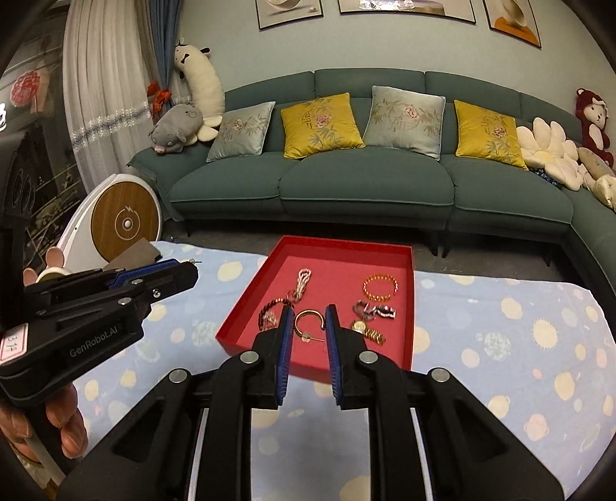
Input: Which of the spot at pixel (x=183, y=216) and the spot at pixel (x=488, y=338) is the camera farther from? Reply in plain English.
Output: the spot at pixel (x=183, y=216)
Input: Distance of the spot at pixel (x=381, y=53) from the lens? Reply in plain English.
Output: Somewhere near 1073mm.
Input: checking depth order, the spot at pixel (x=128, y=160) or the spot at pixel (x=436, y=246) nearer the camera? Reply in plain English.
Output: The spot at pixel (x=436, y=246).
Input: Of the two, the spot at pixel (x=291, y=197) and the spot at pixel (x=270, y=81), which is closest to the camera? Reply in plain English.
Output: It's the spot at pixel (x=291, y=197).
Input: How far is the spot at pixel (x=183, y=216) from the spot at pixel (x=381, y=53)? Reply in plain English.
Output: 1617mm
